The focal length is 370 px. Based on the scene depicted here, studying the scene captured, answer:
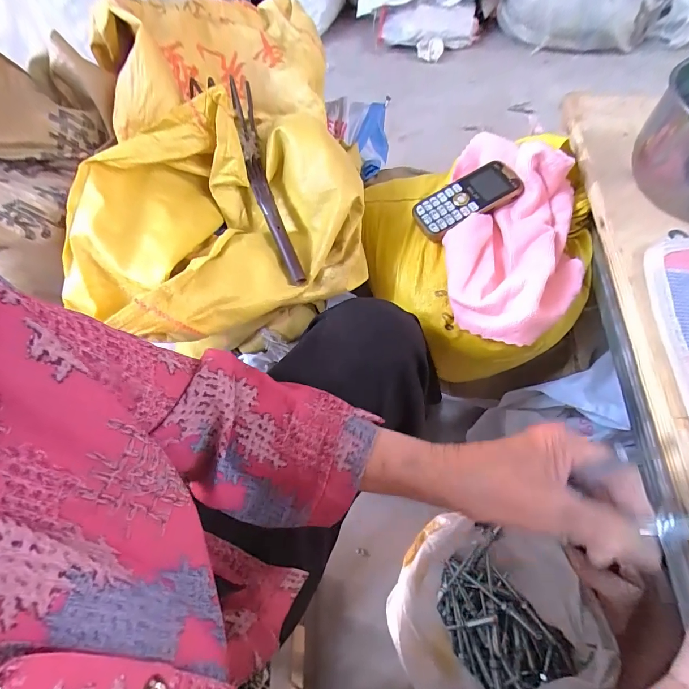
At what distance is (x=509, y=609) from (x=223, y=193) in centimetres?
71.5

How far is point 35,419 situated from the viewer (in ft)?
0.61

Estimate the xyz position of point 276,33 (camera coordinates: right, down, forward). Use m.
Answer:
(-0.099, -0.455, 0.538)

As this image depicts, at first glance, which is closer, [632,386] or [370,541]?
[632,386]

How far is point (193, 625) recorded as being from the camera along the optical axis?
0.22 meters

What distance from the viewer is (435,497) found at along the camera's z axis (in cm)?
25.2

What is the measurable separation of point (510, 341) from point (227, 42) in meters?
0.57

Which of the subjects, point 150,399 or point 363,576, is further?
point 363,576

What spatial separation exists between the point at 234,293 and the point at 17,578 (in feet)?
0.90

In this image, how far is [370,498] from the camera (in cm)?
72.4

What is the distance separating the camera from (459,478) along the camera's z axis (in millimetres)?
245

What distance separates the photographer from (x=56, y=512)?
0.20m

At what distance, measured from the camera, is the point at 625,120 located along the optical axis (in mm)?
497

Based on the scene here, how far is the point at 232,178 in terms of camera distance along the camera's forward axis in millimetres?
429

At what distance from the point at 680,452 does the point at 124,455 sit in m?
0.38

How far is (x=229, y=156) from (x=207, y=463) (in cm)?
32.9

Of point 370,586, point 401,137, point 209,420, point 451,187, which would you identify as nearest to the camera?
point 209,420

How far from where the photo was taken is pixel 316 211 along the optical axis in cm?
43.0

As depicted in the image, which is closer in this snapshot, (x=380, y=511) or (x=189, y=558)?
(x=189, y=558)

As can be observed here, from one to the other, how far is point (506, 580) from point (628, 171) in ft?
1.99

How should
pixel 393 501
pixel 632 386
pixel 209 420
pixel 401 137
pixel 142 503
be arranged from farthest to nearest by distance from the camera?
pixel 401 137 > pixel 393 501 > pixel 632 386 > pixel 209 420 > pixel 142 503

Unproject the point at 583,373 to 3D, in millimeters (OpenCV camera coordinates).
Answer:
(315, 38, 484)

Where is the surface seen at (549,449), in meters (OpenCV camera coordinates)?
(0.129, 0.066, 0.231)
